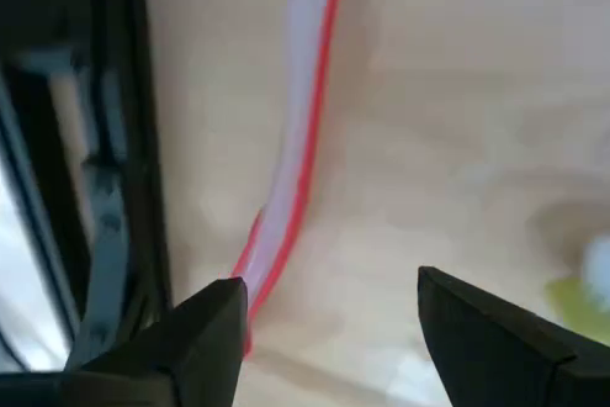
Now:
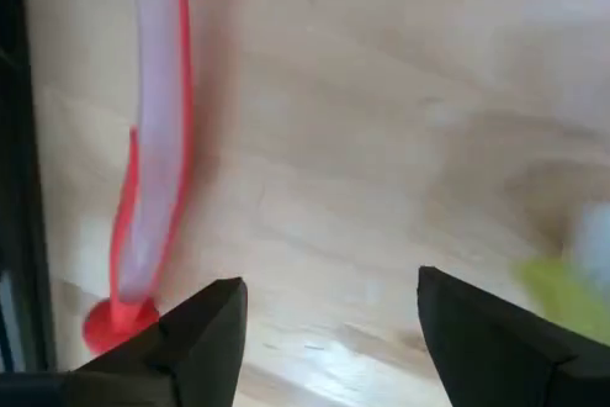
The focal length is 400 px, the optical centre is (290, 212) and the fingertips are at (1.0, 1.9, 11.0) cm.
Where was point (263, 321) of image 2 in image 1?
[343, 337]
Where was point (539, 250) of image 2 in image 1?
[558, 272]
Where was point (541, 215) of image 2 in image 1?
[559, 243]
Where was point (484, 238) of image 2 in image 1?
[513, 264]
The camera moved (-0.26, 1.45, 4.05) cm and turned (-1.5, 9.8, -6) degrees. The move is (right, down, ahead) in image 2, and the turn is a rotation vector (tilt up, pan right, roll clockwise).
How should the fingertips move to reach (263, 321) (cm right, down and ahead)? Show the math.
Match in image 1: (343, 337)
Lens distortion: small
Without the rotation = (343, 337) rotated by (1.5, -9.8, 6) degrees = (262, 326)
Disparity in y = 326 - 321 = 5 px, too small to triangulate
Depth ≈ 17.4 cm
Right of the camera = (x - centre x) · depth / focal length = (263 - 290) · 17.4 / 400 = -1.2 cm
Down from the camera = (y - centre y) · depth / focal length = (321 - 212) · 17.4 / 400 = 4.7 cm
From the fingertips = (right, down, depth) - fingertips = (-1.2, 4.7, 17.4) - (1.0, 1.9, 11.0) = (-2.2, 2.8, 6.4) cm
If I closed now, would that point be between the fingertips? no
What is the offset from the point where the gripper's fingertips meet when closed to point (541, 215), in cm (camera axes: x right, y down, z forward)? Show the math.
Match in image 1: (559, 243)
Lens distortion: small
Without the rotation = (559, 243) rotated by (1.5, -9.8, 6) degrees = (465, 252)
Disparity in x = 465 - 541 = -76 px
Pixels from centre = 465 - 290 = 175 px
Depth = (focal length · move right - pixels from centre · move ahead) / disparity = (400 · (-0.26) - 175 · 4.05) / (-76) = (-104 - 708.75) / (-76) = -812.75 / (-76) = 10.7 cm
Right of the camera = (x - centre x) · depth / focal length = (541 - 290) · 10.7 / 400 = 6.7 cm
Down from the camera = (y - centre y) · depth / focal length = (215 - 212) · 10.7 / 400 = 0.1 cm
From the fingertips = (right, down, depth) - fingertips = (6.7, 0.1, 10.7) - (1.0, 1.9, 11.0) = (5.7, -1.8, -0.3) cm
If I closed now, would that point be between the fingertips? no
